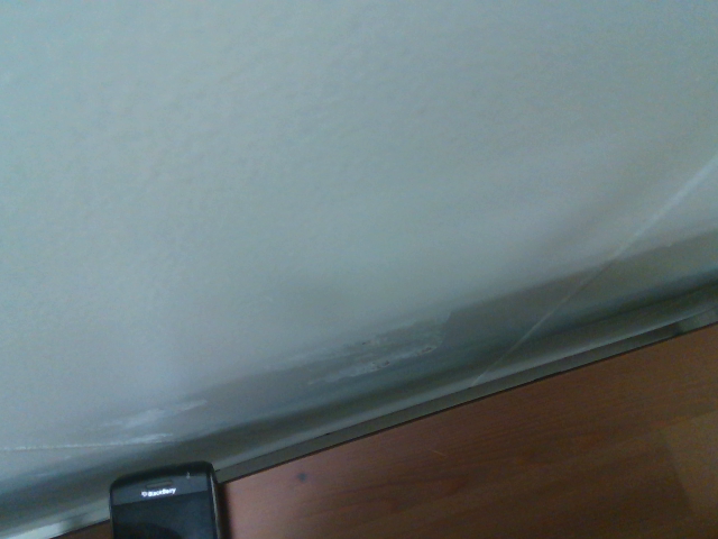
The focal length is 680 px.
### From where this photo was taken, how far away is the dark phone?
36.5 centimeters

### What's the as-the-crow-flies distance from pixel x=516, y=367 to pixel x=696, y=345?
9.8 centimeters

